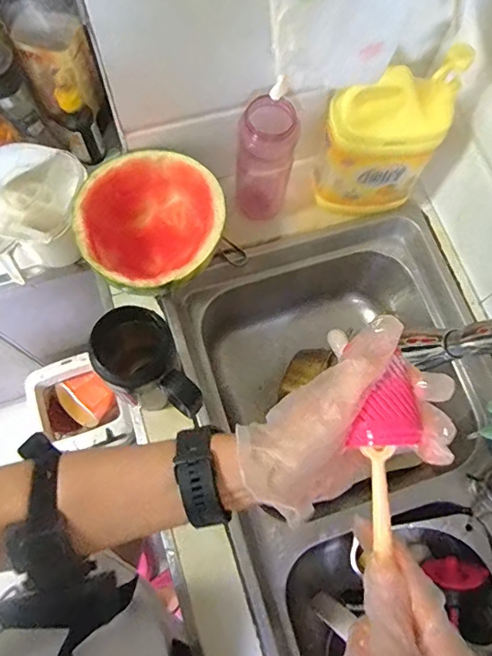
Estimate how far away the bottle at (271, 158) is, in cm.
68.8
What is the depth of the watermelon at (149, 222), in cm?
68.8
